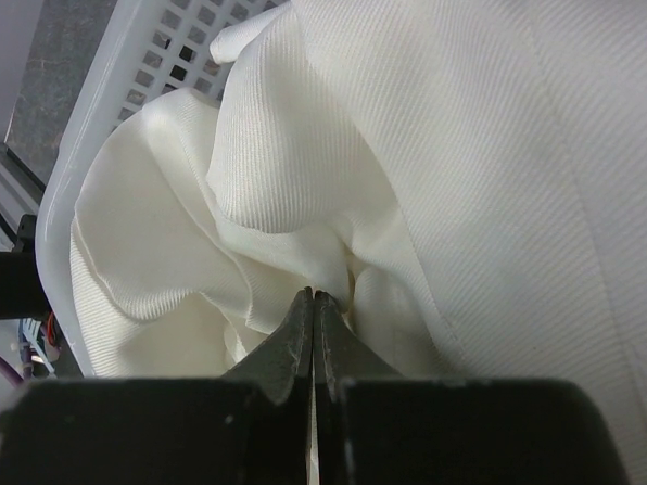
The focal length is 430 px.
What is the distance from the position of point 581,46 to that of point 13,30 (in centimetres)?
69.7

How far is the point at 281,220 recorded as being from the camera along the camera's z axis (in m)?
0.103

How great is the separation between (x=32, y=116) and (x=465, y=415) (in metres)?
0.600

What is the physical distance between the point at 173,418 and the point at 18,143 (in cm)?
60.9

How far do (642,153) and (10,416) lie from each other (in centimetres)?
8.5

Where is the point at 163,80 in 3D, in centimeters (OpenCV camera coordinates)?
(-8.2, -8.3, 21.5)

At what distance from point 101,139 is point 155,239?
0.098m

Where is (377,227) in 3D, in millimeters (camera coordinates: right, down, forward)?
(14, -4, 114)

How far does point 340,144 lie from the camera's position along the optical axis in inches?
3.98

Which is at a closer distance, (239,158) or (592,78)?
(592,78)

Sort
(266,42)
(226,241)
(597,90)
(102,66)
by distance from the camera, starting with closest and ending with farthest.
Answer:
(597,90) → (266,42) → (226,241) → (102,66)

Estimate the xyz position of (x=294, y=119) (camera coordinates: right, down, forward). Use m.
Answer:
(-0.007, -0.028, 0.098)

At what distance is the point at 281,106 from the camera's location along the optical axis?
9.7cm

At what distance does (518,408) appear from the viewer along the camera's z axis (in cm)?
3.3

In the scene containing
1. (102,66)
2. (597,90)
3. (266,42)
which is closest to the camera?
(597,90)

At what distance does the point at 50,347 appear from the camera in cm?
42.0

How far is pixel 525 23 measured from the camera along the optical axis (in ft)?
0.245

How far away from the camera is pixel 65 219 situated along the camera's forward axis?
0.224m

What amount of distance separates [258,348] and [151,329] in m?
0.066

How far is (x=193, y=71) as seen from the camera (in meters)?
0.220

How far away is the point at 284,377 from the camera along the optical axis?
0.254 feet

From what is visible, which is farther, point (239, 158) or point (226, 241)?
point (226, 241)

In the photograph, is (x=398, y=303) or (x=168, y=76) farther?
(x=168, y=76)
